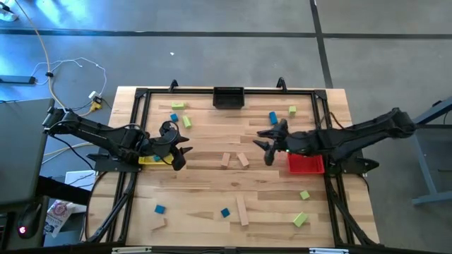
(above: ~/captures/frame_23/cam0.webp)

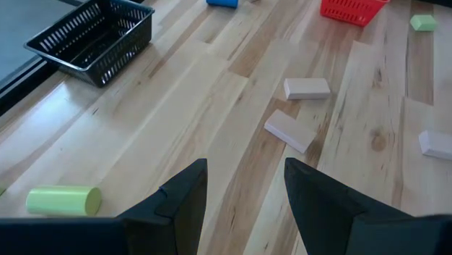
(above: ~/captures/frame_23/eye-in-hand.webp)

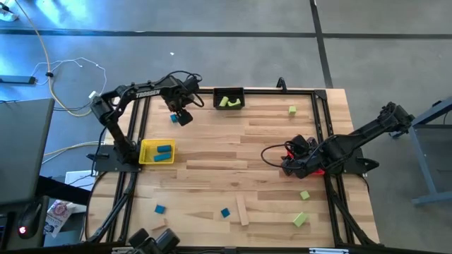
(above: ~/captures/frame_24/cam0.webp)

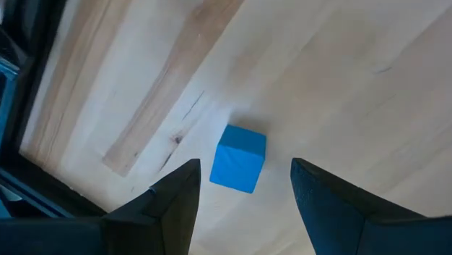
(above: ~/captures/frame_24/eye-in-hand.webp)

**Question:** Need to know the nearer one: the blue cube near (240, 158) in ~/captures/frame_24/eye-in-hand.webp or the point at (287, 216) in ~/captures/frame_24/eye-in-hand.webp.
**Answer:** the blue cube near (240, 158) in ~/captures/frame_24/eye-in-hand.webp

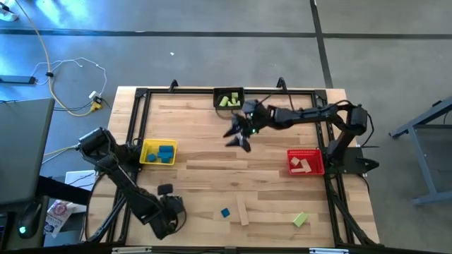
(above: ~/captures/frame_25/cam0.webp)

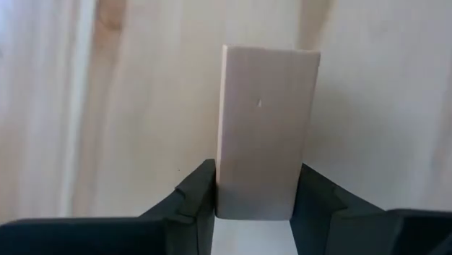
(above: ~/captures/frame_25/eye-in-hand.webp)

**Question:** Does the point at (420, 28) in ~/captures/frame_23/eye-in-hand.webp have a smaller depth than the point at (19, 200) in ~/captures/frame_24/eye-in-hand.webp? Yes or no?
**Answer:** no

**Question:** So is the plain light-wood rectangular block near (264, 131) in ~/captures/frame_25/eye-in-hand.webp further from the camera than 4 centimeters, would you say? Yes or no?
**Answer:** yes

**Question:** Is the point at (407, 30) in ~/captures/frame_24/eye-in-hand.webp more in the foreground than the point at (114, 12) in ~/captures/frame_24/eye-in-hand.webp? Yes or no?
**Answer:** yes

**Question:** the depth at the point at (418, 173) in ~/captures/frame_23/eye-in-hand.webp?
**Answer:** 28.4 centimeters

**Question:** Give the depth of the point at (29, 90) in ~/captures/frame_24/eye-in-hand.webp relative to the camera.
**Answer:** 18.1 centimeters

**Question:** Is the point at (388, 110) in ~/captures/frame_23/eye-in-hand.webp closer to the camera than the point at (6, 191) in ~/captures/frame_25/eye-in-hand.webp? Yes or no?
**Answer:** no

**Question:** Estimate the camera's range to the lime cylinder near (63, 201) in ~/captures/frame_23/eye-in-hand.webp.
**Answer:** 23.5 centimeters

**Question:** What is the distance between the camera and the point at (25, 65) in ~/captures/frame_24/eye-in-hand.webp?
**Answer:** 15.7 centimeters

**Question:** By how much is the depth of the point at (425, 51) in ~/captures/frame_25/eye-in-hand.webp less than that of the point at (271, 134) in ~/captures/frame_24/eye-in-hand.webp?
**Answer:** 4.8 centimeters

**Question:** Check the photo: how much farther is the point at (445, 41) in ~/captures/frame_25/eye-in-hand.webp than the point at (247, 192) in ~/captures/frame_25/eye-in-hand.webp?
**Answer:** 2.9 centimeters

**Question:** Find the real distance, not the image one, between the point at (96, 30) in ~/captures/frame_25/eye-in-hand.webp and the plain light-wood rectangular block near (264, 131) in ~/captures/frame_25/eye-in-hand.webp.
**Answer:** 10.3 centimeters

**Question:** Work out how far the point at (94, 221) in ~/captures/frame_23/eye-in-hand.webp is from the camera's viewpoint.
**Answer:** 3.5 centimeters

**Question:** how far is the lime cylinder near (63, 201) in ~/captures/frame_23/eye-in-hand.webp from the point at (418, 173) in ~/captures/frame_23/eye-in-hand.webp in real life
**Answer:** 40.6 centimeters

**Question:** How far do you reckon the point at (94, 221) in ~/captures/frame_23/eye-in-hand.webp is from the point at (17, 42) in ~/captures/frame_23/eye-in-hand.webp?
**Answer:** 237.3 centimeters

